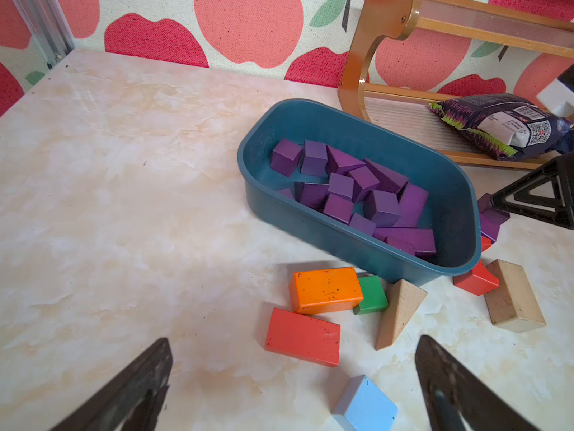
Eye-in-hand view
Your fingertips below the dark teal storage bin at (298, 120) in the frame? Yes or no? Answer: yes
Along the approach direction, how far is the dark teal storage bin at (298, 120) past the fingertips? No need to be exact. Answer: 27cm
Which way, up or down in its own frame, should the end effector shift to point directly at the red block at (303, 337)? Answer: down
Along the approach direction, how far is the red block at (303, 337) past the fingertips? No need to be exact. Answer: 7cm
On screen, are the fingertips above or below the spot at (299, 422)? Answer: above
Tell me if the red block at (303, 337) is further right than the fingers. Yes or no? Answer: yes
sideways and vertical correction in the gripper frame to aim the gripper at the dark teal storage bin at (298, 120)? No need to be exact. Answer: right: 1cm / up: 4cm
